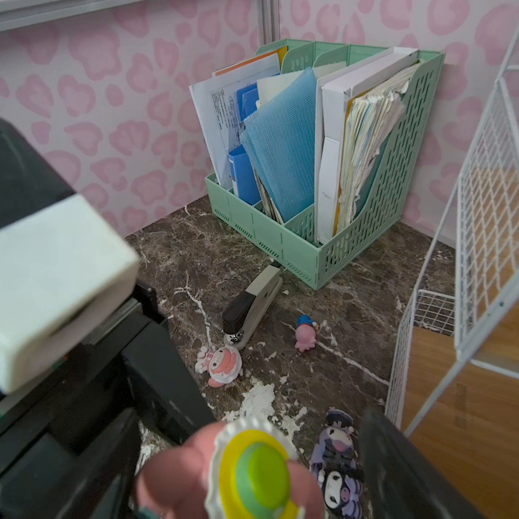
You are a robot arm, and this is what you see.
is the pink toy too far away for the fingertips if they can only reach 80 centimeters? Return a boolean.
False
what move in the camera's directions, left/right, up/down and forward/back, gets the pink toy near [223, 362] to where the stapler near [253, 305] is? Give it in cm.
Right: 4.1 centimeters, up: 6.5 centimeters and forward: 5.1 centimeters
